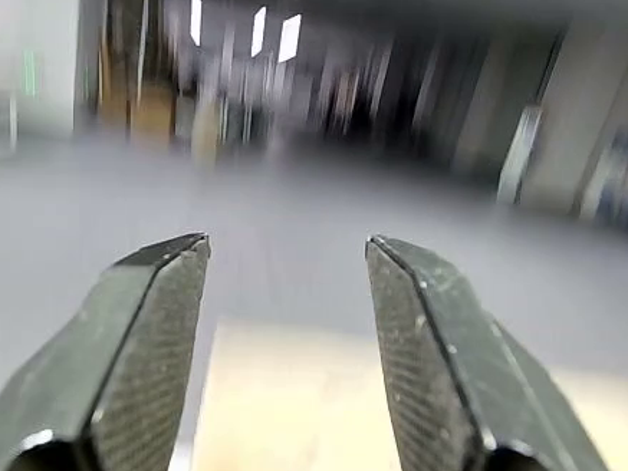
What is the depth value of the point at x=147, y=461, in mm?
Roughly 65 millimeters.

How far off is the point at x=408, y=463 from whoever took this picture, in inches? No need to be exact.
Close to 3 inches.

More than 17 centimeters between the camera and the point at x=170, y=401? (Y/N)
N

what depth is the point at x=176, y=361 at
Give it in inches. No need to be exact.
3 inches, roughly.

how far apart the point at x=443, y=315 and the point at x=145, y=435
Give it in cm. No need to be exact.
~5 centimeters

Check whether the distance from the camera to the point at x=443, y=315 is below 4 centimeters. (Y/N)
N

